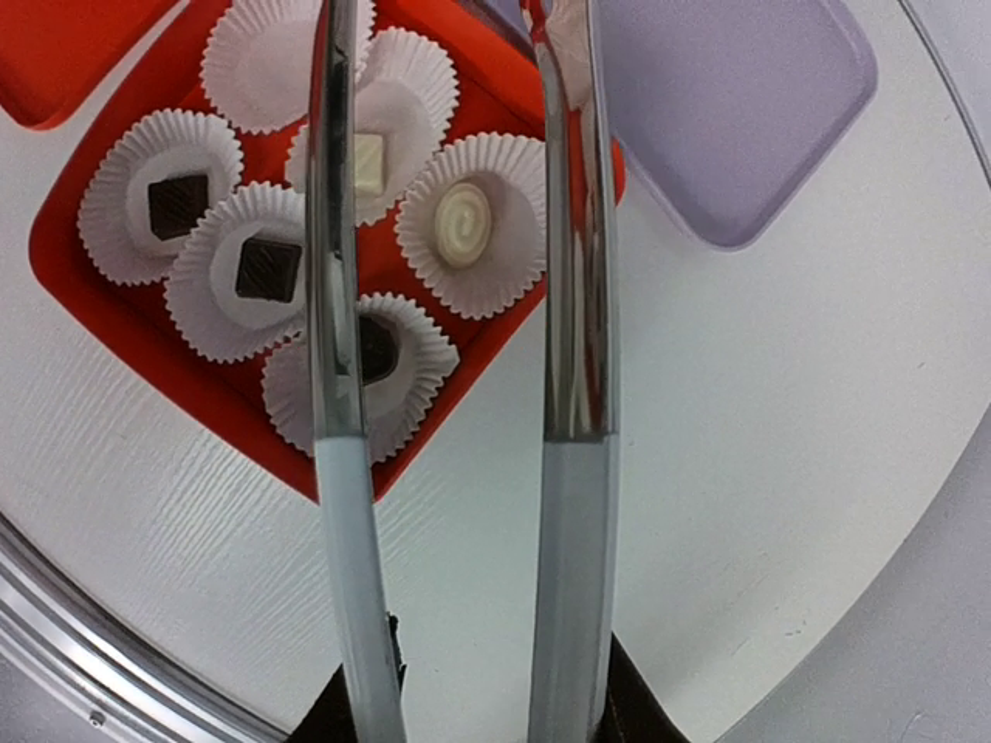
Query: How do I reposition the tool tip sideways and up or down so it's aimed at the red lid near (x=67, y=54)?
Result: 0.213 meters left, 0.155 meters up
Query: How distant is the lilac tray near (x=734, y=93) from the gripper fingertips?
Result: 0.296 meters
